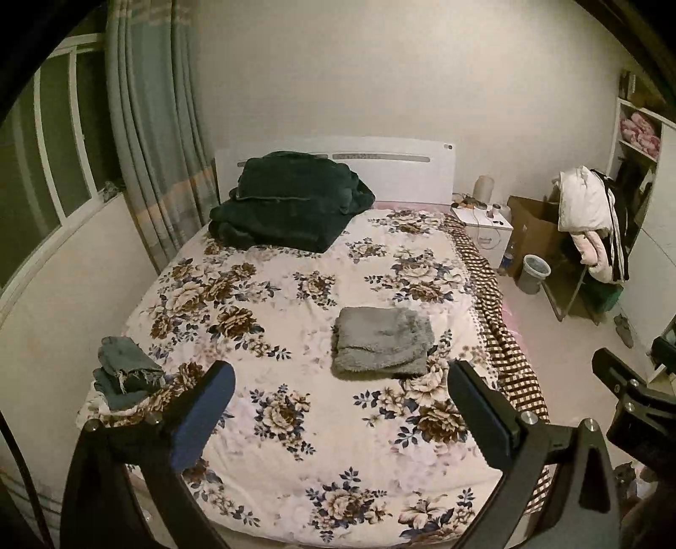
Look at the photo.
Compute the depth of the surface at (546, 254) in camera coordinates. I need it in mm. 1572
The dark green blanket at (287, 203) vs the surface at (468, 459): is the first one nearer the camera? no
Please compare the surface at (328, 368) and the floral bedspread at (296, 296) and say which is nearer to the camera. surface at (328, 368)
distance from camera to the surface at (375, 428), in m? 0.637
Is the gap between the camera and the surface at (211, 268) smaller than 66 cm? no
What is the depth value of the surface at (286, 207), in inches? 51.7
